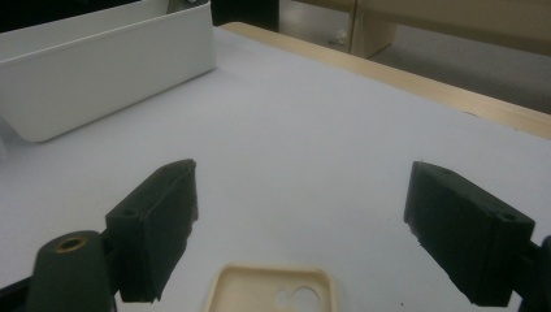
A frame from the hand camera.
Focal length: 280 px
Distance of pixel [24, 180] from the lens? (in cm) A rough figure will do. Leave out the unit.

28

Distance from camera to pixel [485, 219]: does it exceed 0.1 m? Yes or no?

no

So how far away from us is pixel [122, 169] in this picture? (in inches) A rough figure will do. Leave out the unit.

11

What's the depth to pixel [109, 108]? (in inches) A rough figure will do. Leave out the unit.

14

